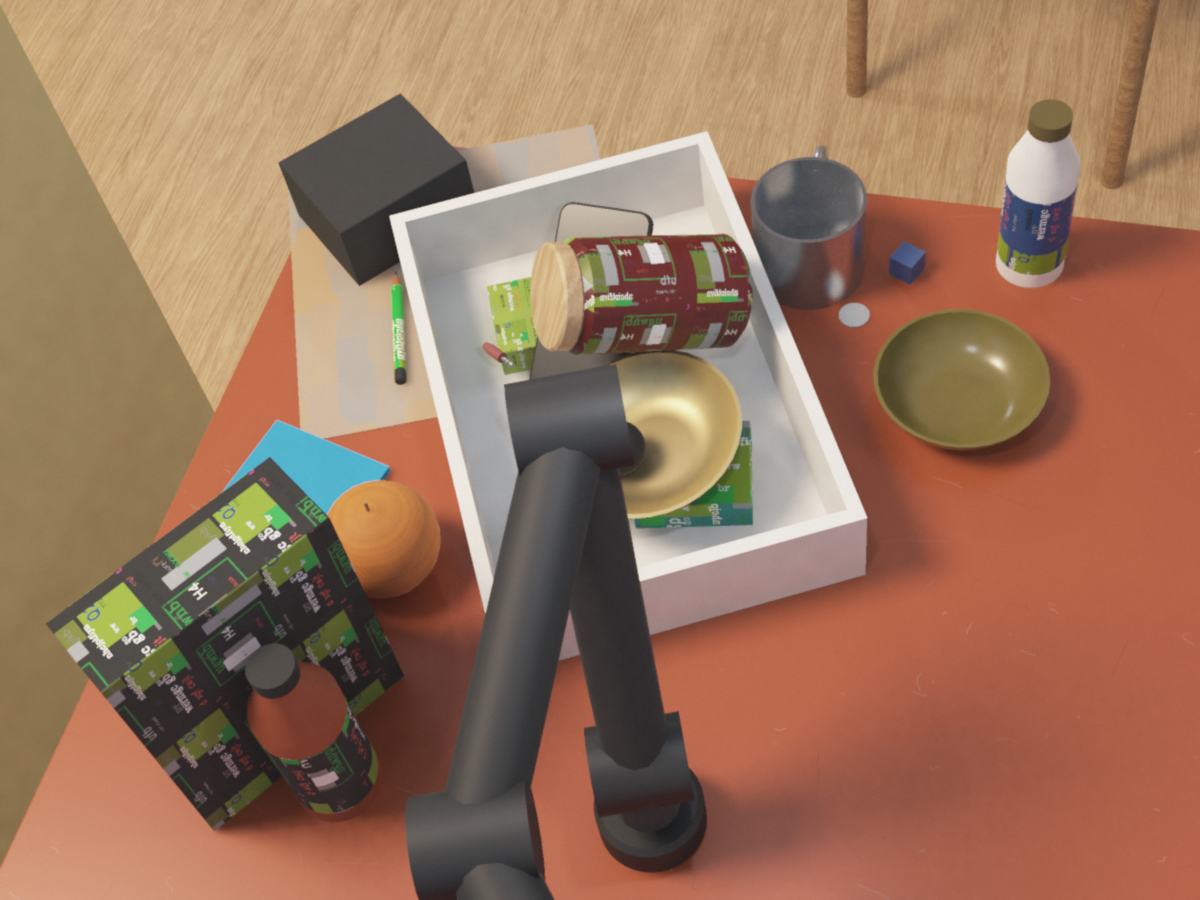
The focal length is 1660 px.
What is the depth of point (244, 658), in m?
1.017
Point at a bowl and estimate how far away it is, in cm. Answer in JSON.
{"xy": [961, 379], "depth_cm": 124.4}
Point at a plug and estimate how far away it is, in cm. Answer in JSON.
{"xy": [497, 354], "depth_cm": 126.4}
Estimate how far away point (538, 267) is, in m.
1.174
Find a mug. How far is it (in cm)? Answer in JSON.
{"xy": [809, 214], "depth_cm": 133.7}
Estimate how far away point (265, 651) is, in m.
0.990
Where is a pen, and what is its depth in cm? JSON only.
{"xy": [398, 332], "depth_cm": 132.6}
